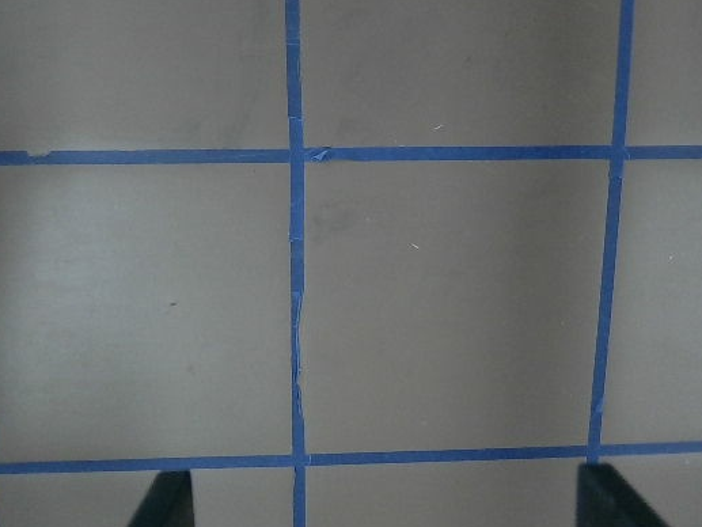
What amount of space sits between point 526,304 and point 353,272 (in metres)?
0.14

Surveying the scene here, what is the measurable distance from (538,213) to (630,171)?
0.245 ft

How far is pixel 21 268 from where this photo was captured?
451mm

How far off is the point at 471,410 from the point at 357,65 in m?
0.28

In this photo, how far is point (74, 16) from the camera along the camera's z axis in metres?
0.42

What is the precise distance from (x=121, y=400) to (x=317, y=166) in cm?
23.1

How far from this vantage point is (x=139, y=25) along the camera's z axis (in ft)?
1.39

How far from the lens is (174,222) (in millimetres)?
454

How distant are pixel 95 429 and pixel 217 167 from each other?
22.3 centimetres

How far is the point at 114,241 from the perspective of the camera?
0.45 m

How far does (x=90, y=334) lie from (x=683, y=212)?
45.5 centimetres

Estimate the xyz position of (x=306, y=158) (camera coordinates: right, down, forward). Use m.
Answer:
(-0.032, -0.076, 0.452)

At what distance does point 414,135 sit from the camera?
45.5 centimetres

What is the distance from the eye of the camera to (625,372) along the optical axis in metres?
0.51

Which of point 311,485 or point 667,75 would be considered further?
point 311,485

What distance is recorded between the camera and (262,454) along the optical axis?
0.49m

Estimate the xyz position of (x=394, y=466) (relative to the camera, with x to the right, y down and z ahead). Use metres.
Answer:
(0.034, 0.162, 0.506)

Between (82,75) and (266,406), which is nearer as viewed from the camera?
(82,75)

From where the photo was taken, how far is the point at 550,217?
1.558 feet

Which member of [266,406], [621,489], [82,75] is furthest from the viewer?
[266,406]

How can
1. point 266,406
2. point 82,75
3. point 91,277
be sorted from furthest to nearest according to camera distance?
point 266,406, point 91,277, point 82,75

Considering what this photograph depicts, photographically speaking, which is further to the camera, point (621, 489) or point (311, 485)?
point (311, 485)

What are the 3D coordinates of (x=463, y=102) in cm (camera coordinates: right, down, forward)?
(8.1, -11.5, 45.3)
